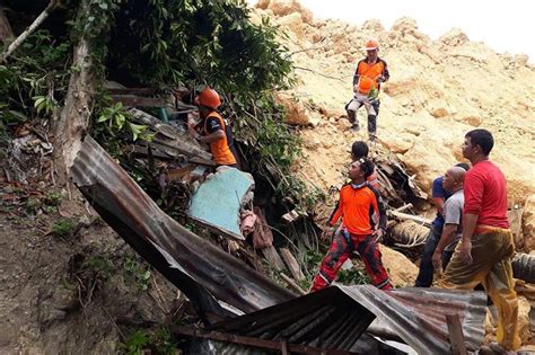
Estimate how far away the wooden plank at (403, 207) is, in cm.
835.2
